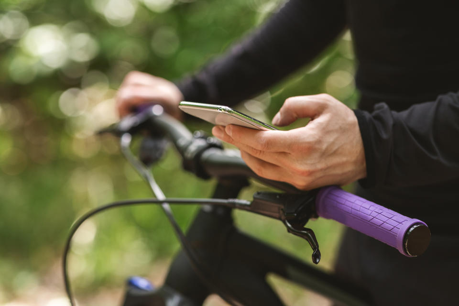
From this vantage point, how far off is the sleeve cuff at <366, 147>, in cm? 56.4 cm
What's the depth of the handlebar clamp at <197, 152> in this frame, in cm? 72.4 cm
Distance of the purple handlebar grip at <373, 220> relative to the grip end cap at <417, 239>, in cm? 4.2 cm
